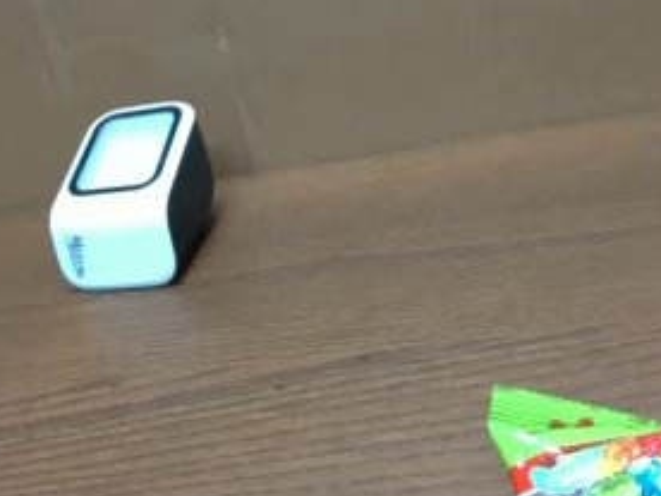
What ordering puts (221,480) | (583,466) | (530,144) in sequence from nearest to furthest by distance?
1. (583,466)
2. (221,480)
3. (530,144)

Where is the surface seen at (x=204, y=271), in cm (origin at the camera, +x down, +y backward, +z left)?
(1.6, -53.3, 8.7)

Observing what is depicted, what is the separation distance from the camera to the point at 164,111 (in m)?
0.564

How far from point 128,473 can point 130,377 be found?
78 millimetres

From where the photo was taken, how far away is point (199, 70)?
2.053 feet

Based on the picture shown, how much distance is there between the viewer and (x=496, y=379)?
38.1cm

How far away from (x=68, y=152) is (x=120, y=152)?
0.154 m

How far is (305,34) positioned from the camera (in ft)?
1.973

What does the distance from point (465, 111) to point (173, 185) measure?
0.247m

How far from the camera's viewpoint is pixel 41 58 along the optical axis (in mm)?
634

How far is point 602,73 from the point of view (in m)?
0.594

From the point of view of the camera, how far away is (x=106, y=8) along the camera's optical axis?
60.7 cm

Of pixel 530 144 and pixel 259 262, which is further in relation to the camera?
pixel 530 144

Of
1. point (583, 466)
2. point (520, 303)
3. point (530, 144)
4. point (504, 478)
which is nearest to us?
point (583, 466)

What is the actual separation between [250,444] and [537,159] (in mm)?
312

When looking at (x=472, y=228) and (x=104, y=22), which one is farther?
(x=104, y=22)

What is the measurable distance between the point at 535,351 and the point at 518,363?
1.1 cm

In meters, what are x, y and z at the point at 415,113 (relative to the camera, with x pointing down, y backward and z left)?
(-0.109, -0.625, -0.068)

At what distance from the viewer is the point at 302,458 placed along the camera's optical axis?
362 mm

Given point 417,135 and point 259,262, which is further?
point 417,135

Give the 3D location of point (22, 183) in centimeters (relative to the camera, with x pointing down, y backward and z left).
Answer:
(-6.0, -69.8, 28.2)

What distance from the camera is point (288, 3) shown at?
0.590 metres

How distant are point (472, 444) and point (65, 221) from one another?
0.312 meters
